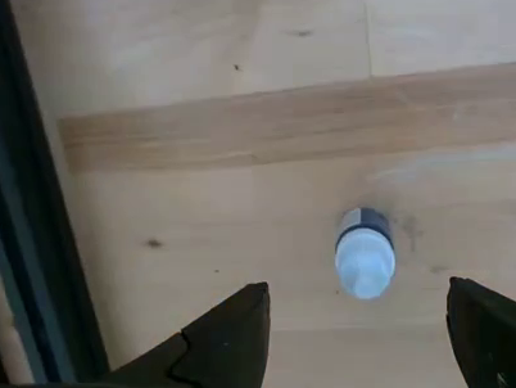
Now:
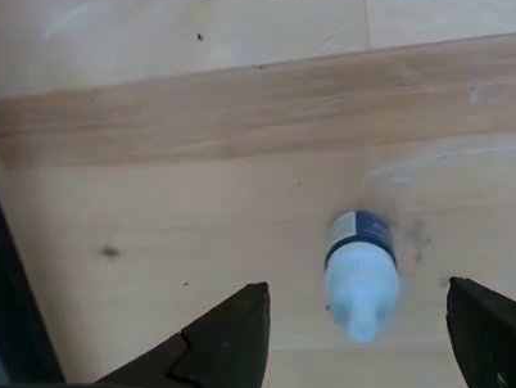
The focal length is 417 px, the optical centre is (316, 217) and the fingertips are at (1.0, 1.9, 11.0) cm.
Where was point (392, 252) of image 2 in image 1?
[391, 241]
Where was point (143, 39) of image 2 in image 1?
[190, 69]
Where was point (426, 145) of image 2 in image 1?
[418, 154]
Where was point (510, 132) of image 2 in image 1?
[486, 144]
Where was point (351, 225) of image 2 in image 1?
[356, 216]
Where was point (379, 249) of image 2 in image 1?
[379, 234]
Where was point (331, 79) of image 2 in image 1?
[341, 100]
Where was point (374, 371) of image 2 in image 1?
[374, 350]
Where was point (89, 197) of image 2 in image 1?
[140, 197]
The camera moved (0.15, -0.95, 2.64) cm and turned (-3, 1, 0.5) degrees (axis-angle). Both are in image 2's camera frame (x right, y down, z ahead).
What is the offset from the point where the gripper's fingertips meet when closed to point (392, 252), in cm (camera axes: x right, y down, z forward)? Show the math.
Match in image 1: (391, 241)
Lens distortion: small
Without the rotation = (391, 241) rotated by (3, -1, -0.5) degrees = (384, 218)
Parallax in y = 218 − 252 = -34 px
Pixels from centre = 218 − 217 = 1 px
Depth = (focal length × move down − pixels from centre × move ahead) ÷ parallax = (417 × (-0.95) − 1 × 2.64) ÷ (-34) = (-396.15 − 2.64) ÷ (-34) = -398.79 ÷ (-34) = 11.7 cm
Right of the camera = (x − centre x) × depth ÷ focal length = (392 − 316) × 11.7 ÷ 417 = 2.1 cm
Down from the camera = (y − centre y) × depth ÷ focal length = (252 − 217) × 11.7 ÷ 417 = 1.0 cm
Offset = (right, down, depth) − fingertips = (2.1, 1.0, 11.7) − (1.0, 1.9, 11.0) = (1.1, -0.9, 0.7) cm
Between the fingers? maybe
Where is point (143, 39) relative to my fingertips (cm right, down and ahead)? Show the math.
Match in image 1: (190, 69)
Lens distortion: small
Without the rotation = (190, 69) rotated by (3, -1, -0.5) degrees = (178, 44)
Parallax in x = 178 − 143 = 35 px
Pixels from centre = 178 − 316 = -138 px
Depth = (focal length × move right − pixels from centre × move ahead) ÷ parallax = (417 × 0.15 − (-138) × 2.64) ÷ 35 = (62.55 − (-364.32)) ÷ 35 = 426.87 ÷ 35 = 12.2 cm
Right of the camera = (x − centre x) × depth ÷ focal length = (143 − 316) × 12.2 ÷ 417 = -5.1 cm
Down from the camera = (y − centre y) × depth ÷ focal length = (39 − 217) × 12.2 ÷ 417 = -5.2 cm
Offset = (right, down, depth) − fingertips = (-5.1, -5.2, 12.2) − (1.0, 1.9, 11.0) = (-6.1, -7.1, 1.2) cm
Between the fingers? no
